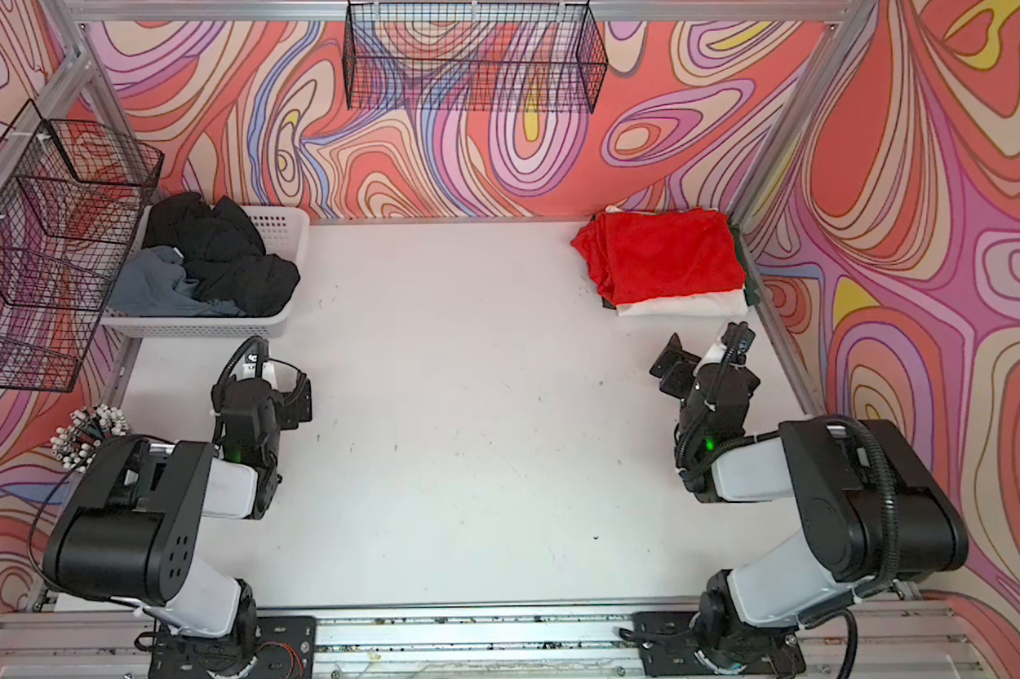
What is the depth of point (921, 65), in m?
0.819
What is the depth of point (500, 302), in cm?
111.0
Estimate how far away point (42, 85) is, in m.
0.893
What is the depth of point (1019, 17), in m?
0.684
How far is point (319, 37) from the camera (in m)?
0.996
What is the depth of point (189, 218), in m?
1.071
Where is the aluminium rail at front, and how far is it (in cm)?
(29, 654), 75.5 cm
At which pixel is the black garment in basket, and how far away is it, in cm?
(222, 249), 106.8 cm
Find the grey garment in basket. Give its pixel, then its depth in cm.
(153, 282), 101.4 cm
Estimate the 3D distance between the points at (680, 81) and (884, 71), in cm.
29.2
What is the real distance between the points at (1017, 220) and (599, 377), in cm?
55.2
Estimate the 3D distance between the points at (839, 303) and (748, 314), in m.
0.137
